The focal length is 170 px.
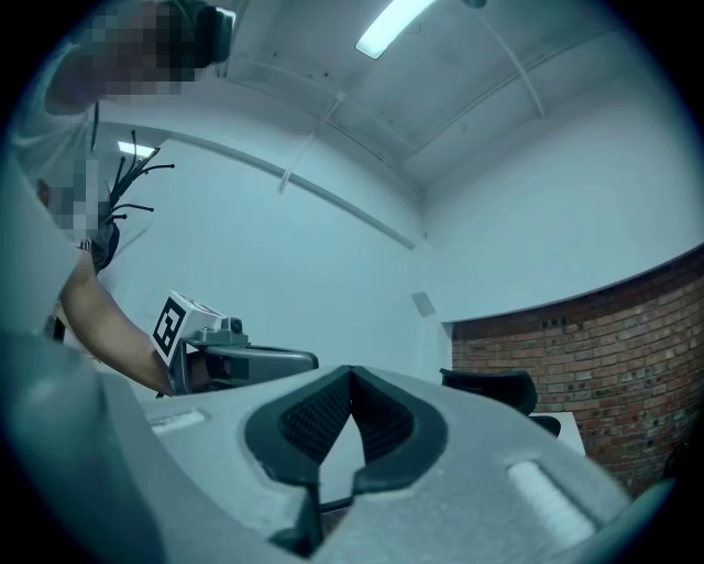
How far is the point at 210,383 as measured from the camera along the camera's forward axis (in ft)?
0.374

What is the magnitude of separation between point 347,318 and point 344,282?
0.808ft

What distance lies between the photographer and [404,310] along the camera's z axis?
1.366m

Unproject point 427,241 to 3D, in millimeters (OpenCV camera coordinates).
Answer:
(816, -438, 1710)

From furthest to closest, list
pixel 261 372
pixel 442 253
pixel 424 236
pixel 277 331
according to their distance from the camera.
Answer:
pixel 424 236 → pixel 442 253 → pixel 277 331 → pixel 261 372

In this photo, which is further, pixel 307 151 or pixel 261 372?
pixel 307 151

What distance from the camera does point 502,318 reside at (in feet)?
3.350

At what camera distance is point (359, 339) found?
1068mm

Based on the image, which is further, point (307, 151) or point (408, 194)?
point (408, 194)

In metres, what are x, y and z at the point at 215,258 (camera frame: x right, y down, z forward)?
(-0.741, -0.126, 0.743)

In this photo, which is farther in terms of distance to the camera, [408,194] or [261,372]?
[408,194]

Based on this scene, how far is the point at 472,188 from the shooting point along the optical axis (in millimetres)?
1402

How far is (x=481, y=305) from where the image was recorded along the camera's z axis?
1103mm

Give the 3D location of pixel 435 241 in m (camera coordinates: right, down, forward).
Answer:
(0.887, -0.432, 1.667)

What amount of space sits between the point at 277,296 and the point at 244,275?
0.215m

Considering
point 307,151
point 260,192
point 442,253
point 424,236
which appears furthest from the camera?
point 424,236

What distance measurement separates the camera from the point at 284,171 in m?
1.072

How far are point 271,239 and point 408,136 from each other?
6.482ft

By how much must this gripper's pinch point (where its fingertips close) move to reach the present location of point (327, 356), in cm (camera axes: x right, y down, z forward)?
(-14.3, 38.4, 81.5)

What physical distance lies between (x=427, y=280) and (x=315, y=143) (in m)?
1.697

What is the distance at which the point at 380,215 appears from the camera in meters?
1.468

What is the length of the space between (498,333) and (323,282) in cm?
136.6

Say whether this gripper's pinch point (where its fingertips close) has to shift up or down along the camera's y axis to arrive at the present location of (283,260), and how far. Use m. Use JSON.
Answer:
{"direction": "up", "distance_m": 0.180}

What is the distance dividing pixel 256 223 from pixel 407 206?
5.201 feet

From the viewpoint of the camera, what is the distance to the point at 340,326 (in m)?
1.026

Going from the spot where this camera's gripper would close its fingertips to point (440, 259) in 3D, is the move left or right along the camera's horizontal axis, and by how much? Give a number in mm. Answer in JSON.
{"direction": "right", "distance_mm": 885}

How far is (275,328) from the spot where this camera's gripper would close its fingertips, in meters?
0.844
